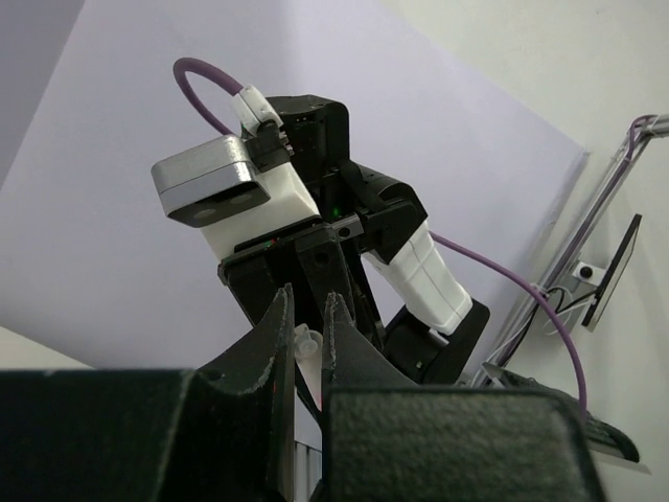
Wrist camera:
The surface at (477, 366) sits 91.4 centimetres from the camera.
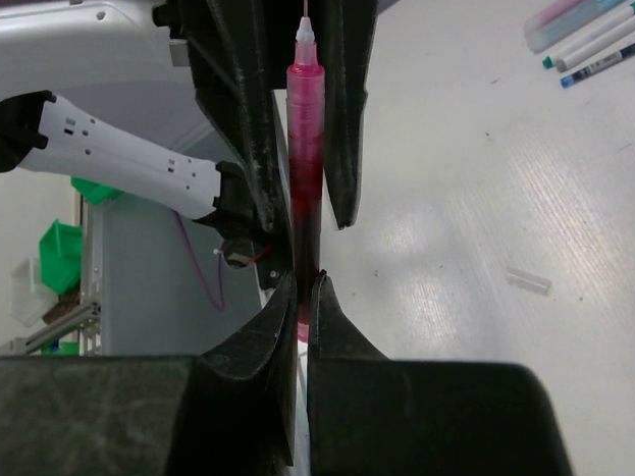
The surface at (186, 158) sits 46.6 centimetres from the camera.
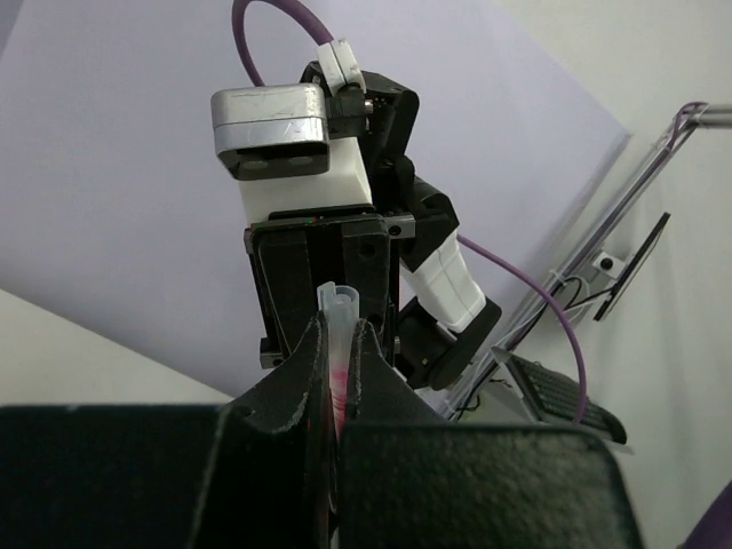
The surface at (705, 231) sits 104.9 centimetres from the camera.
